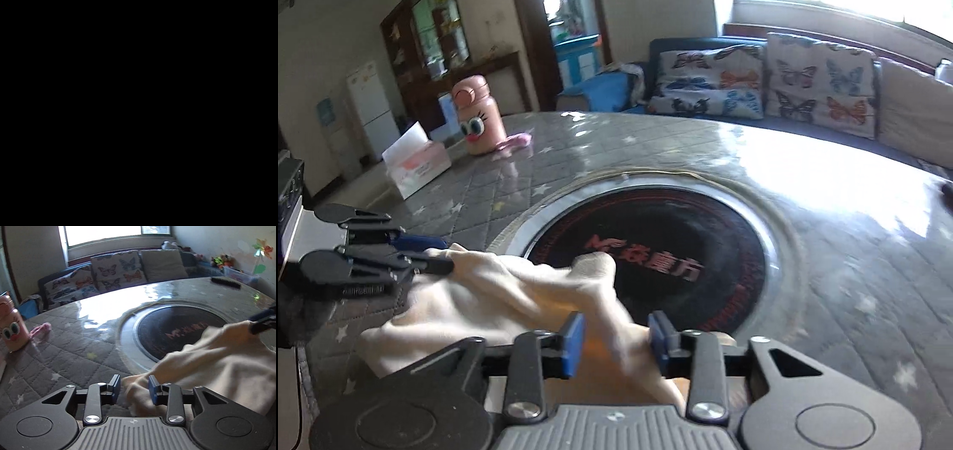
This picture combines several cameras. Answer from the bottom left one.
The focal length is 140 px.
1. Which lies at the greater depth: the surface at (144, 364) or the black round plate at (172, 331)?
black round plate at (172, 331)
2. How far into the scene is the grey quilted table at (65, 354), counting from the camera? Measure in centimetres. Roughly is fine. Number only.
27
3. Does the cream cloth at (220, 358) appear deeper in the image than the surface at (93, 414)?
yep
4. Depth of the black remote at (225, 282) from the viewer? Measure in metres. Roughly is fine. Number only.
0.57
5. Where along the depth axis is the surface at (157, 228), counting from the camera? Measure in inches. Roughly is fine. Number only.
90
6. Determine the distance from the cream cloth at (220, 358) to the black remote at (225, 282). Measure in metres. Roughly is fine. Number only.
0.60
